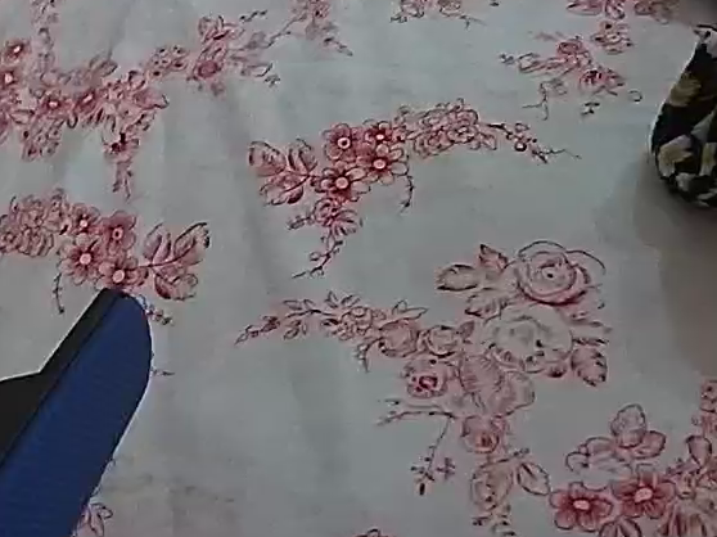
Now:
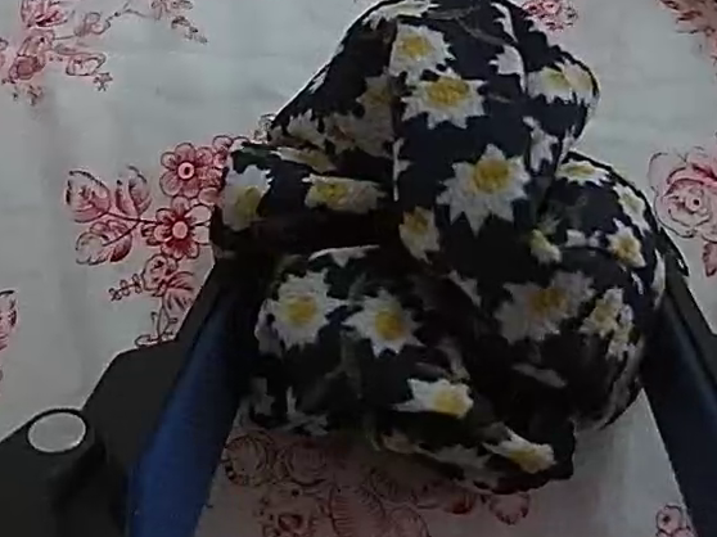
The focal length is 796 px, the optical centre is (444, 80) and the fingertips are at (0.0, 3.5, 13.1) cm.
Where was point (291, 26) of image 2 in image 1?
[416, 47]
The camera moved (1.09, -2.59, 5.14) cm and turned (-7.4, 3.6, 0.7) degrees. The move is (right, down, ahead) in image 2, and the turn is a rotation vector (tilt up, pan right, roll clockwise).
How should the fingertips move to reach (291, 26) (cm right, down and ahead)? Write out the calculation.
Match in image 1: (416, 47)
Lens distortion: small
Corrected for the turn = (416, 47) rotated by (7.4, -3.6, -0.7) degrees = (364, -57)
Disparity in y = -57 - 26 = -83 px
Pixels from centre = -57 - 80 = -137 px
Depth = (focal length * move down - pixels from centre * move ahead) / disparity = (796 * (-2.59) - (-137) * 5.14) / (-83) = (-2061.64 - (-704.18)) / (-83) = -1357.46 / (-83) = 16.4 cm
Right of the camera = (x - centre x) * depth / focal length = (291 - 444) * 16.4 / 796 = -3.2 cm
Down from the camera = (y - centre y) * depth / focal length = (26 - 80) * 16.4 / 796 = -1.1 cm
From the fingertips = (right, down, depth) - fingertips = (-3.2, -1.1, 16.4) - (0.0, 3.5, 13.1) = (-3.2, -4.6, 3.3) cm
Between the fingers? no
